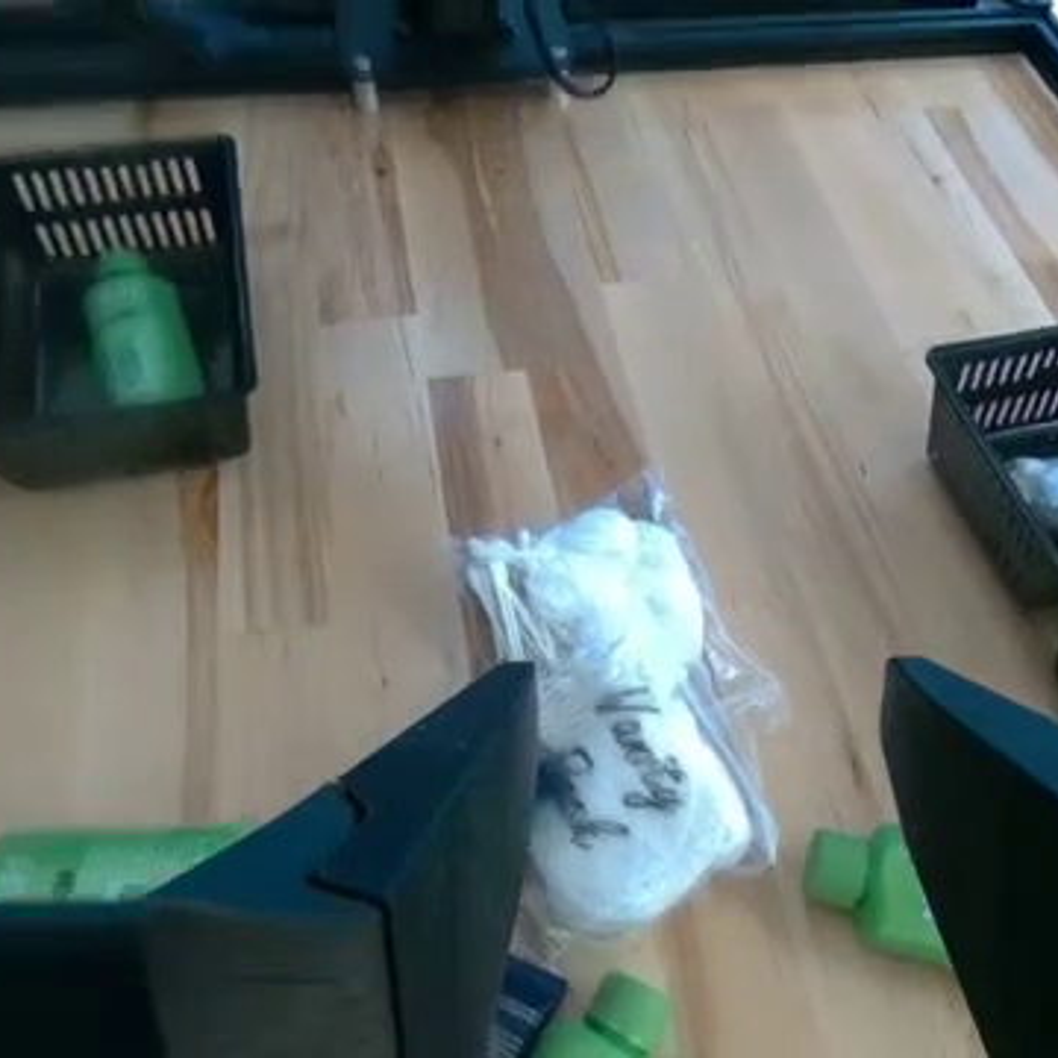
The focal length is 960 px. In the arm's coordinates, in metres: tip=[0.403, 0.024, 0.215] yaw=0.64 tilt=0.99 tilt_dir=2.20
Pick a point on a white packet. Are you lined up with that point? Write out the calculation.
White packet: pixel (618, 692)
Going straight down, the gripper lands at: (654, 1007)
Error right in the image ≈ -0.012 m
Error up in the image ≈ 0.090 m
Image right, in the arm's axes = (cos(yaw), sin(yaw)) = (cos(0.64), sin(0.64)) = (0.802, 0.597)
Image up, in the arm's axes = (-sin(yaw), cos(yaw)) = (-0.597, 0.802)
Move = error right × image right + error up × image up = -0.012 × (0.802, 0.597) + 0.090 × (-0.597, 0.802) = (-0.063, 0.065) m
New position = tip + move = (0.403, 0.024) + (-0.063, 0.065) = (0.340, 0.089) m
Distance to move = √((-0.063)² + 0.065²) = 0.091 m
Lined up (within 0.02 m)? 0.091 ≥ 0.02, so no
